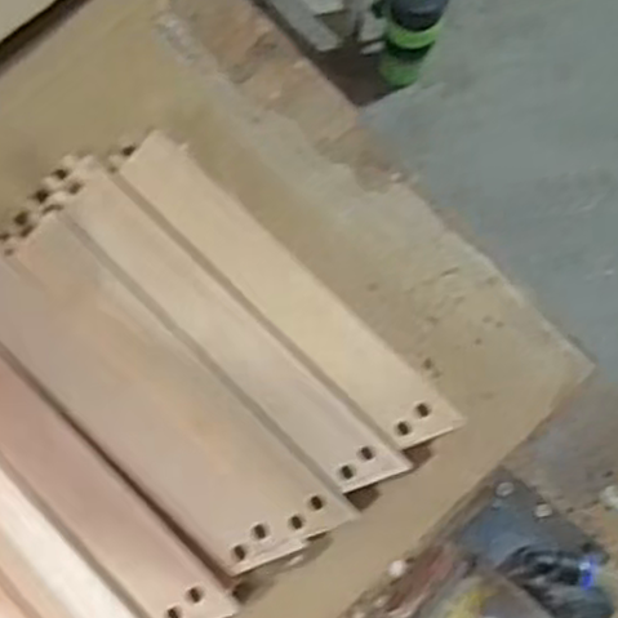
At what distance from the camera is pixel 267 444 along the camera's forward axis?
0.609 metres

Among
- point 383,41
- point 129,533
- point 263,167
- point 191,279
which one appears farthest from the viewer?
point 383,41

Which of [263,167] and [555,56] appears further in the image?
[555,56]

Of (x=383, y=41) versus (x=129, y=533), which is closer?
(x=129, y=533)

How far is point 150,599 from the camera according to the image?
0.563 metres

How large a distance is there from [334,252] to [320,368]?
0.358ft

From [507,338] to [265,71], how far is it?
10.65 inches

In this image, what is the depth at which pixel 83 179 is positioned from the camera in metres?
0.664

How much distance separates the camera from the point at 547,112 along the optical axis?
1.420 m

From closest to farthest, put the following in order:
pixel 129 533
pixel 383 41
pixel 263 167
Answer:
pixel 129 533 → pixel 263 167 → pixel 383 41

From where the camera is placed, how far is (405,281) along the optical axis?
2.242ft

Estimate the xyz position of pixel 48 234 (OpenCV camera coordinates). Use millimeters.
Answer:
(-175, -50, 635)

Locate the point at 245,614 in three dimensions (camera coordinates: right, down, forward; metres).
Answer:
(-0.043, 0.205, 0.630)

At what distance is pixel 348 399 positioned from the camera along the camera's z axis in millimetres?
620

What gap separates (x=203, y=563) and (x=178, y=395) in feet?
0.355

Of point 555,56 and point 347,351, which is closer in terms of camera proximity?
point 347,351

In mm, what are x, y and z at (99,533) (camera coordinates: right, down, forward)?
(-128, 138, 575)

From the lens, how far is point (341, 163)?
710 millimetres

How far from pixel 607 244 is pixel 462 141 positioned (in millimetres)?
265

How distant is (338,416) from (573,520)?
0.583 ft

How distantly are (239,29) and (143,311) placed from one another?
24.5 centimetres

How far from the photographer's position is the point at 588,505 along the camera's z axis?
0.648m

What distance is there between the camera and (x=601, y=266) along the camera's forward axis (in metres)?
1.367
